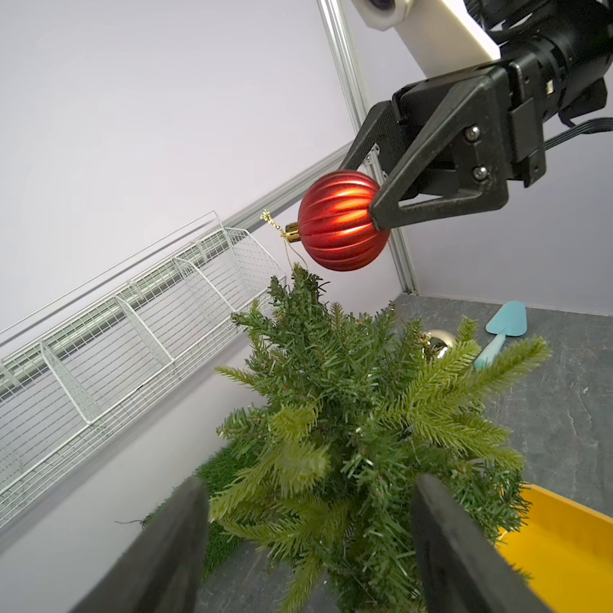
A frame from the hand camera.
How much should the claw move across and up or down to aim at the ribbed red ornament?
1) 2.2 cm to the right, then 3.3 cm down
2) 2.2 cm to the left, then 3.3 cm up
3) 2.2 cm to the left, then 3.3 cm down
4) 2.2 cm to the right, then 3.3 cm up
4)
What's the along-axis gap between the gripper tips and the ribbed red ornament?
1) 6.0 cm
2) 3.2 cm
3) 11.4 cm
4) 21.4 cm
3)
